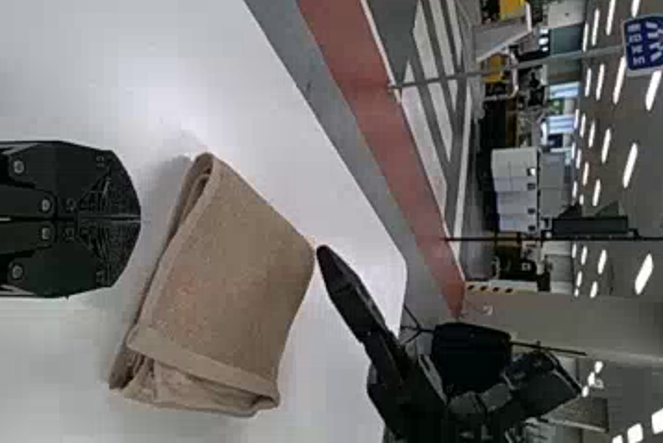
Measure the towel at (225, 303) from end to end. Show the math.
Actual span ≈ 19.1 cm
Edge pixels: (186, 408), (265, 200)
Span in pixels = √((265 − 186)² + (408 − 200)²) = 222 px
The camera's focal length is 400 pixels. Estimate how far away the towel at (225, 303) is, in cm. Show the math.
Distance = focal length × actual span / span in pixels = 400 × 19.1 / 222 = 34.4 cm
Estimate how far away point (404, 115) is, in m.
3.676
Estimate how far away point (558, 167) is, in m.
7.064
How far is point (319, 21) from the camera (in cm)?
231.6
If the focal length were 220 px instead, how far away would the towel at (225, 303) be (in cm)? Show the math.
Distance = focal length × actual span / span in pixels = 220 × 19.1 / 222 = 18.9 cm
